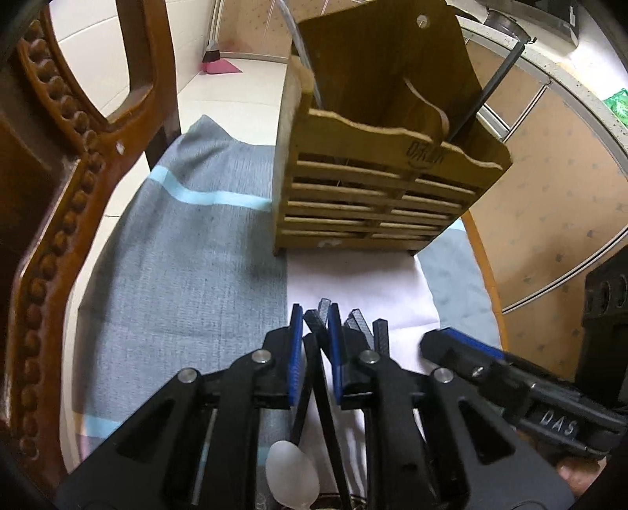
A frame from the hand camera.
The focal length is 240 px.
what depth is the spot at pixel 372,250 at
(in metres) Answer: 0.212
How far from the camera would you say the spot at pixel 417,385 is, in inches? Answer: 2.6
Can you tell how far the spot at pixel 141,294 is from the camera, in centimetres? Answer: 14.6
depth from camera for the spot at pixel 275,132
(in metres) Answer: 0.982
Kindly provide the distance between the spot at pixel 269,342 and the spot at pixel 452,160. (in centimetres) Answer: 12.9
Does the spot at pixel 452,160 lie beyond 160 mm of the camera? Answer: No.
